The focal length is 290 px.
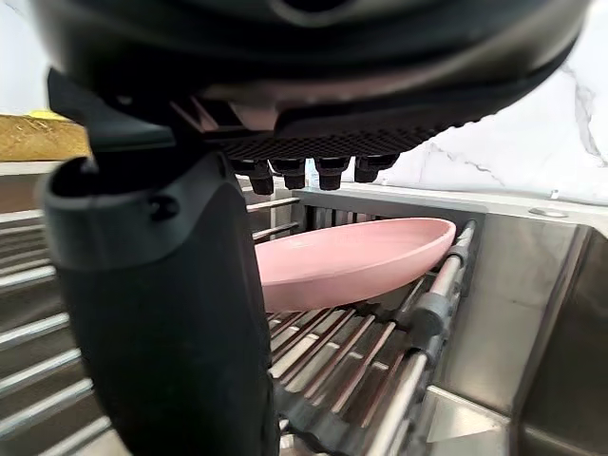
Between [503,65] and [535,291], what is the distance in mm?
266

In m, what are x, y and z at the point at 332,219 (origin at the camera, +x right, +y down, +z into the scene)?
(0.027, -0.016, 0.345)

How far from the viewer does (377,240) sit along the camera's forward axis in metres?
0.260

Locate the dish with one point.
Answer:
(361, 262)

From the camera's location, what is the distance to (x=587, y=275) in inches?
8.23

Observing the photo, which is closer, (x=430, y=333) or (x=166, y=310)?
(x=166, y=310)

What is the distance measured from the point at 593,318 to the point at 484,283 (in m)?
0.077

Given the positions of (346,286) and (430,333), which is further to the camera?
(346,286)

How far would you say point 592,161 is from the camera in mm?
330

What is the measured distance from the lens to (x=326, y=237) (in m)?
0.295

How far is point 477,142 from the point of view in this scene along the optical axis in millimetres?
388

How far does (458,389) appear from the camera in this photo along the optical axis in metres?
0.291

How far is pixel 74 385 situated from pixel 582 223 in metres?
0.376

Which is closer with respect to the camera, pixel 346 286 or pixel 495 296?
pixel 346 286

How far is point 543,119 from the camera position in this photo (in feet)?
1.137

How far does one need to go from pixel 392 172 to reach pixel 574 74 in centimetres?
23.8

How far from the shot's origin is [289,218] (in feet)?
1.221

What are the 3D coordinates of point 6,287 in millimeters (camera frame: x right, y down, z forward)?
(-195, 35, 178)
